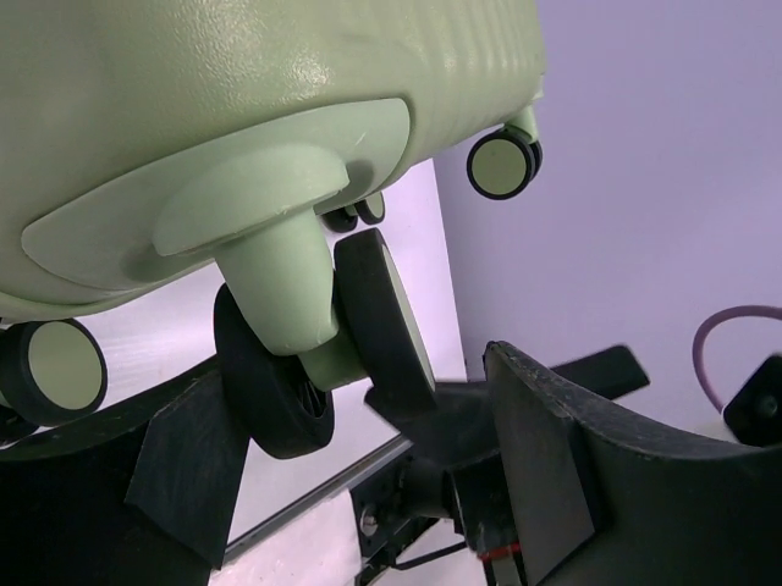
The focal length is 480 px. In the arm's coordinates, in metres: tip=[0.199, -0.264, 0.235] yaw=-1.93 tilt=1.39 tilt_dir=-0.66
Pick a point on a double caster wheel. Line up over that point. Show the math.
Double caster wheel: at (385, 324)
Spot straight below the gripper: (80, 394)
Offset right in the image ≈ -0.024 m (measured parallel to the ground, though from here the point appears right of the landing spot)
Offset up in the image ≈ 0.001 m
Image right, in the arm's axes = (cos(yaw), sin(yaw)) = (cos(-1.93), sin(-1.93)) = (-0.352, -0.936)
Image up, in the arm's axes = (-sin(yaw), cos(yaw)) = (0.936, -0.352)
Move = offset right × image right + offset up × image up = -0.024 × (-0.352, -0.936) + 0.001 × (0.936, -0.352) = (0.009, 0.022) m
New position = tip + move = (0.199, -0.264) + (0.009, 0.022) = (0.208, -0.242) m
Length of the move = √(0.009² + 0.022²) = 0.024 m
Lined up before the move (within 0.02 m)? 0.024 ≥ 0.02, so no
